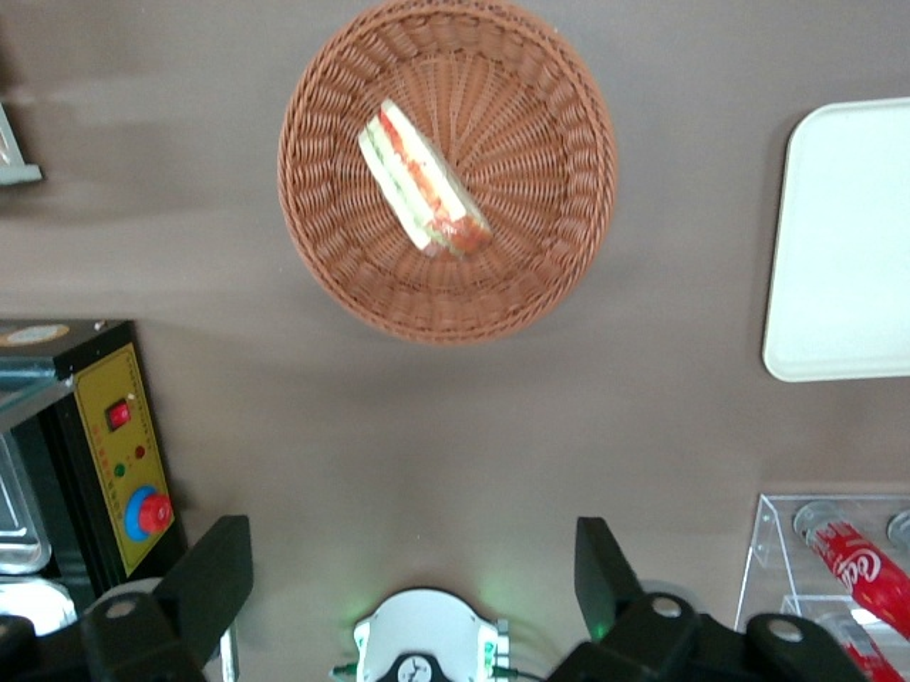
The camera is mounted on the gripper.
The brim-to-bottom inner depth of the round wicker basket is 0.045 metres.
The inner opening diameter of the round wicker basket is 0.274 metres.
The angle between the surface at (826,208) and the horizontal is 0°.
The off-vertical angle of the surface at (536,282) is 33°.
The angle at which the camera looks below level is 70°.
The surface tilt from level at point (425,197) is 39°.
